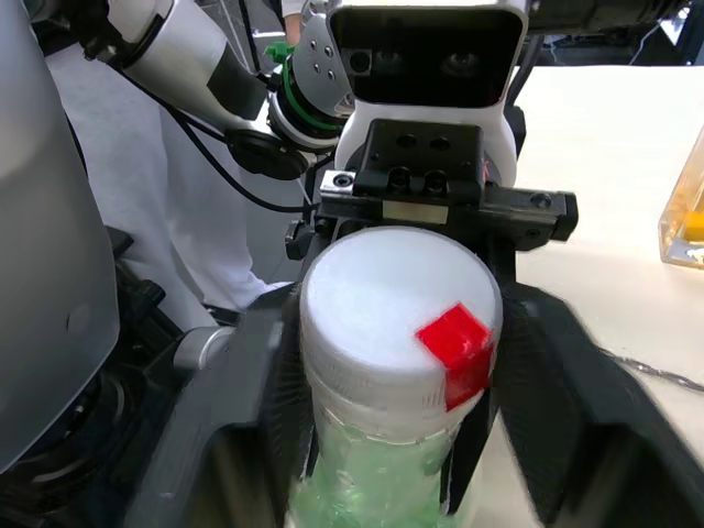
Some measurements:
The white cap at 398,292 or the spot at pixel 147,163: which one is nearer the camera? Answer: The white cap at 398,292, I think.
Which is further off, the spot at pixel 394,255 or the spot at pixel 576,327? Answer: The spot at pixel 394,255 is deeper.
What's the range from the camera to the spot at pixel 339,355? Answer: 7.5 centimeters from the camera.
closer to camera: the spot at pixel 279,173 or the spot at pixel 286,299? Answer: The spot at pixel 286,299 is nearer the lens.
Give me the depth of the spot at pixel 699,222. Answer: Around 29.6 centimeters.
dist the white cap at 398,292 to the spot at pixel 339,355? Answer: Straight line: 1.6 centimeters.
